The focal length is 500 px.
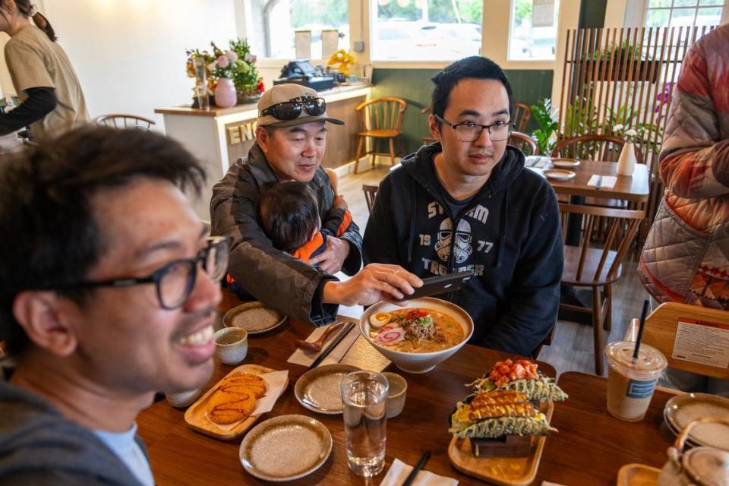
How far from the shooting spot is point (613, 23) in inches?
183

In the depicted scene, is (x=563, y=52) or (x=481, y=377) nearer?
(x=481, y=377)

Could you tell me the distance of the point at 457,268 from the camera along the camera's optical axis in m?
1.70

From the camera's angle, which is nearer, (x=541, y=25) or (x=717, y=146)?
(x=717, y=146)

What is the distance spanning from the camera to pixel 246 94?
4.61 meters

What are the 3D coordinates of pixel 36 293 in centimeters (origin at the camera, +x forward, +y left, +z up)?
(61, 40, -6)

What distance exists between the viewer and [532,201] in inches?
64.4

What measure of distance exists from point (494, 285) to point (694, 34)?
334 centimetres

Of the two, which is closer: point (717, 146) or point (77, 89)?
point (717, 146)

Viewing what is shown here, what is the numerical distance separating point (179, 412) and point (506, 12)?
18.6ft

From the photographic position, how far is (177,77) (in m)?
6.57

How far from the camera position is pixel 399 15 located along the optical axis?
6500 mm

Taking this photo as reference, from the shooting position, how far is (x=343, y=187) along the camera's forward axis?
6.25 meters

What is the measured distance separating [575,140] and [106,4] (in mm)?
5198

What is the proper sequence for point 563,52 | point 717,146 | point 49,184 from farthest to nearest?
point 563,52 > point 717,146 > point 49,184

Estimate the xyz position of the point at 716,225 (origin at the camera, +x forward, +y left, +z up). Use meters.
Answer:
(1.35, -0.95, 0.05)

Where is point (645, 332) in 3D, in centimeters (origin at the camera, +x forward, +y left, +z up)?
(125, -70, -22)

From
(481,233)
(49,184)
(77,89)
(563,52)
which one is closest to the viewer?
(49,184)

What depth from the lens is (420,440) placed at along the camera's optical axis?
1.02m

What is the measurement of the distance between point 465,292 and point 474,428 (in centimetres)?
78

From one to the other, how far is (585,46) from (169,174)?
14.6 feet

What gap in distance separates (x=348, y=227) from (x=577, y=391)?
1.10 metres

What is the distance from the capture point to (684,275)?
4.69ft
